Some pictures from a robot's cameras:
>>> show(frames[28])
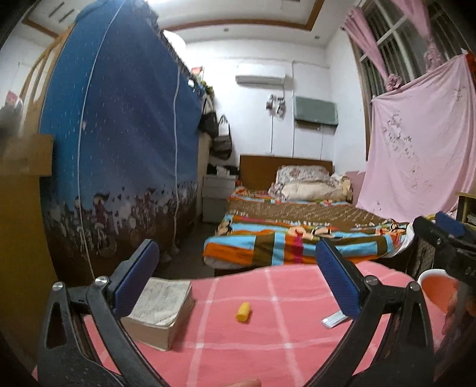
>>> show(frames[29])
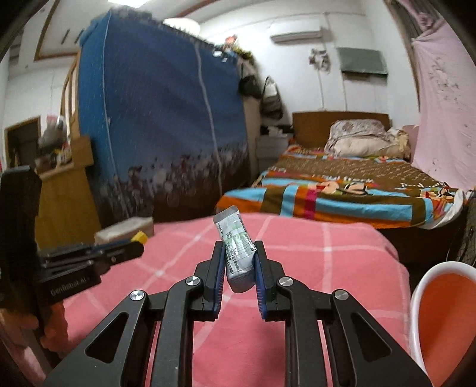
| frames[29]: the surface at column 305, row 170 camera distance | 47.7 inches |
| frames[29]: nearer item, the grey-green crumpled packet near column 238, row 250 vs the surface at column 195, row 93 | the grey-green crumpled packet near column 238, row 250 |
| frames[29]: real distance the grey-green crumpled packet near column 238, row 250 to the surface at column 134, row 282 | 7.4 inches |
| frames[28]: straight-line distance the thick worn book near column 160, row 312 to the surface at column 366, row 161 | 88.8 inches |
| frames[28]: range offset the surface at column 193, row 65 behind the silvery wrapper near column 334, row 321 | 95.2 inches |
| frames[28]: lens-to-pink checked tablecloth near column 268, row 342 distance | 6.3 inches |
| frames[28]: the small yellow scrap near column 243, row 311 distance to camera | 8.2 inches |
